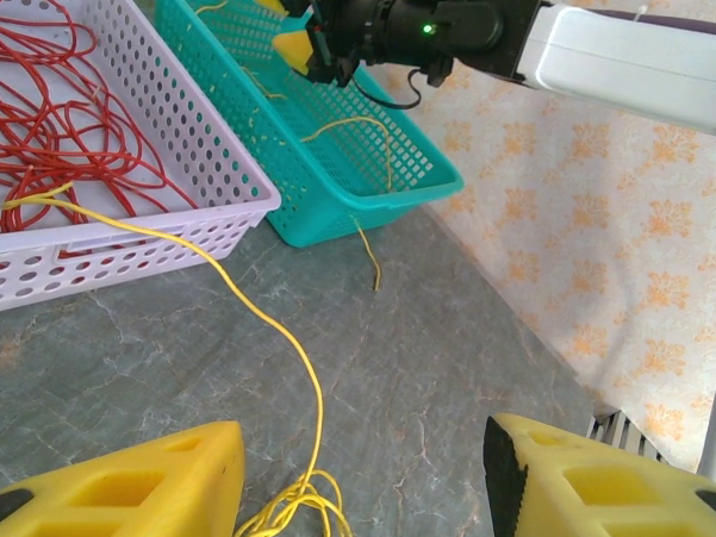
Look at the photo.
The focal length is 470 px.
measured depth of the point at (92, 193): 36 cm
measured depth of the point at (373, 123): 60 cm
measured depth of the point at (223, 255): 40 cm
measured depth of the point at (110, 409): 28 cm
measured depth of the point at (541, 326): 71 cm
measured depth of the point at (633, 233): 61 cm
